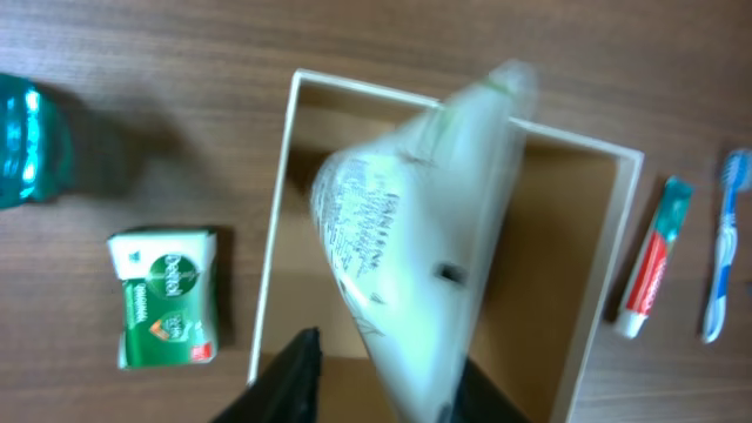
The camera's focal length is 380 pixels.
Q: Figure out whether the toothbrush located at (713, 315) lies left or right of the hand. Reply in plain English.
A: In the photo, the toothbrush located at (713, 315) is found to the right of the gripper.
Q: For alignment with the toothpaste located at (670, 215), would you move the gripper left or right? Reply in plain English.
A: For alignment with the toothpaste located at (670, 215), the direction of travel is right.
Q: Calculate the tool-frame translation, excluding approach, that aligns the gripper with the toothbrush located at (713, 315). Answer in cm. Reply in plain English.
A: The sideways and vertical offset from the gripper's axis to the toothbrush located at (713, 315) is 33.0 centimeters to the right and 18.1 centimeters down.
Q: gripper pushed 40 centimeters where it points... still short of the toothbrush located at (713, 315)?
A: no
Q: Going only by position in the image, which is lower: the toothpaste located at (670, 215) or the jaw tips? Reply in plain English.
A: The jaw tips are lower in the image.
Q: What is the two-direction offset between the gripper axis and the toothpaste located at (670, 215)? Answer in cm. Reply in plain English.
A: In the gripper's frame, pointing the fingers straight at the toothpaste located at (670, 215) calls for a shift of 25.5 centimeters to the right and 7.4 centimeters down.
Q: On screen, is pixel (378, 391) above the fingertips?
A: No.
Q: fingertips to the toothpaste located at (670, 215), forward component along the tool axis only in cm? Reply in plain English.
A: In the gripper's forward direction, the gap from the tips to the toothpaste located at (670, 215) measures 22.3 centimeters.
